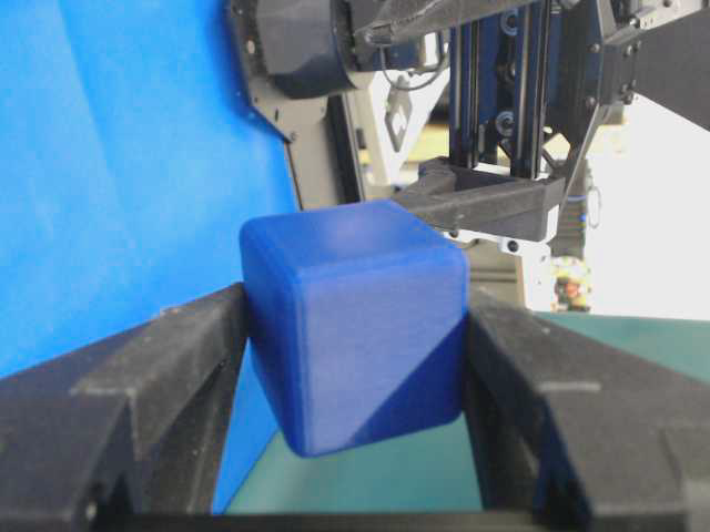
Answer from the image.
[INFO] the block at x=352, y=323 depth estimate: 5.0 inches
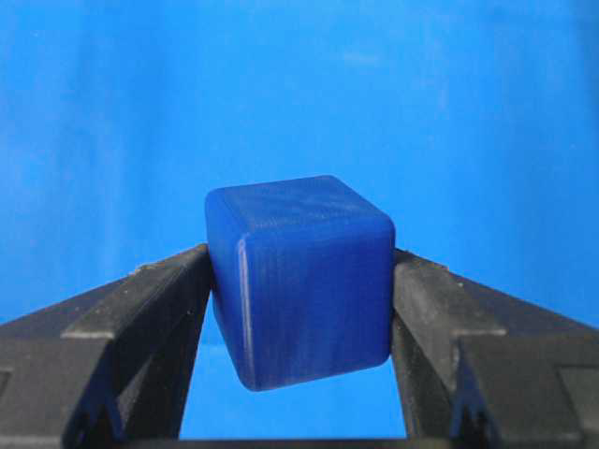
[INFO] the point at x=26, y=40 depth estimate: 15.9 inches
